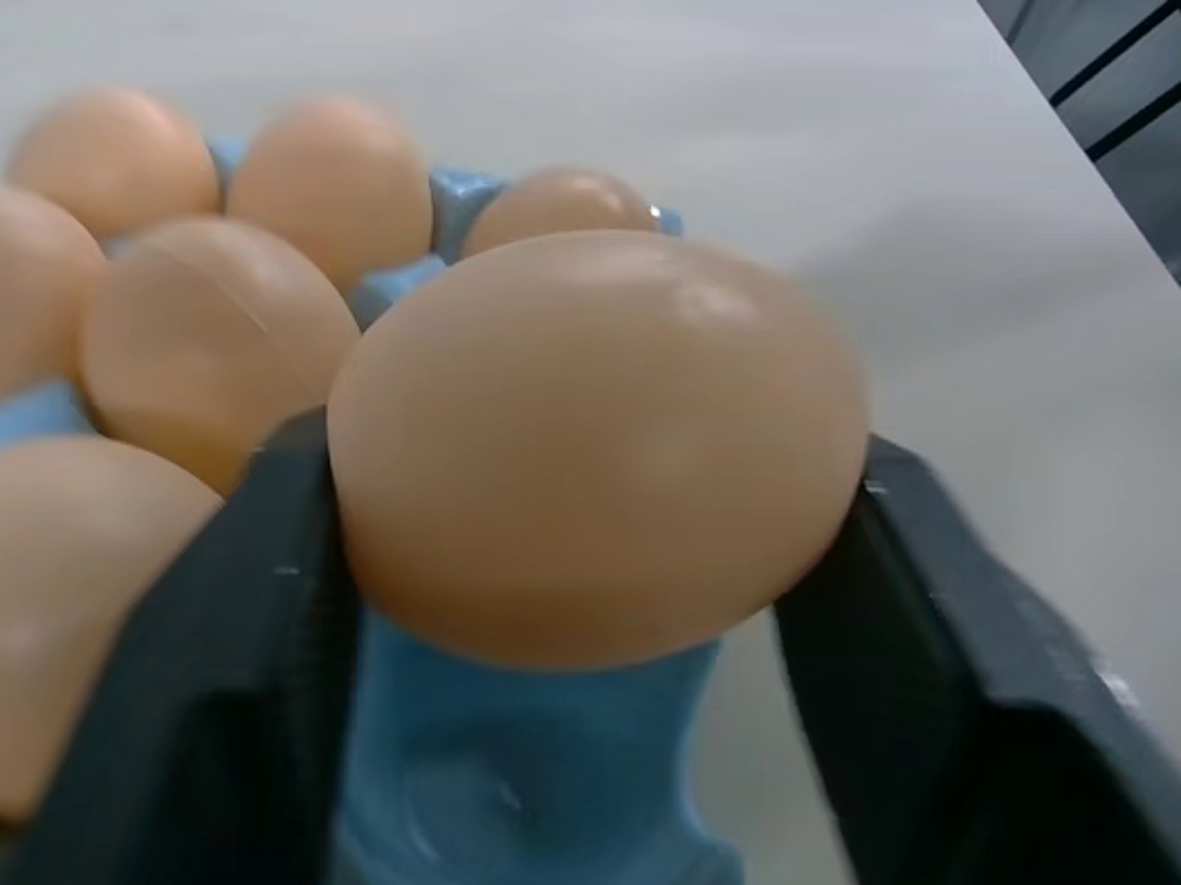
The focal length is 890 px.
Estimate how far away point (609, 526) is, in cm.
7.0
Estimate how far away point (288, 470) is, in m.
0.077
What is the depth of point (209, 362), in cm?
11.8
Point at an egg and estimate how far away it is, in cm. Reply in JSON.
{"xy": [598, 434], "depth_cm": 7.1}
